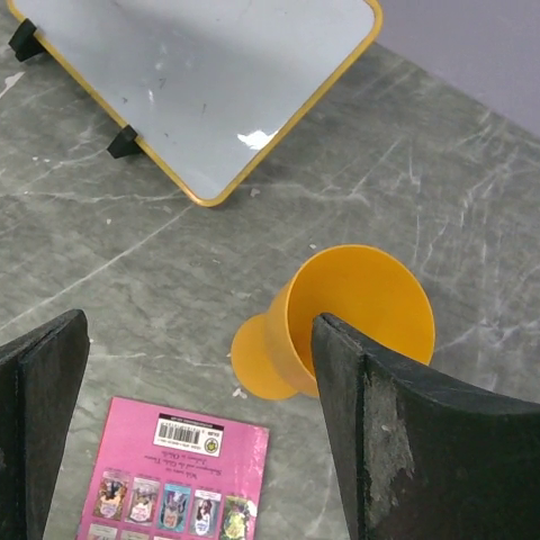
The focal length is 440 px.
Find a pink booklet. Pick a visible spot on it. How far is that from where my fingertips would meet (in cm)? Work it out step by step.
Where the fingertips would meet: pixel (207, 316), depth ~ 14.9 cm
Pink booklet: pixel (177, 473), depth ~ 33.8 cm
Forward = object depth - fingertip depth = 33.8 - 14.9 = 18.9 cm
Right of the fingertips ~ -2.7 cm
Down from the fingertips ~ 14.2 cm
Straight-line distance = sqrt(forward**2 + right**2 + down**2) = sqrt(18.9**2 + (-2.7)**2 + 14.2**2) = 23.8 cm
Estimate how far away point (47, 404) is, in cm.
10.9
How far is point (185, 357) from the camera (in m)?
0.373
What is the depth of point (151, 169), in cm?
42.2
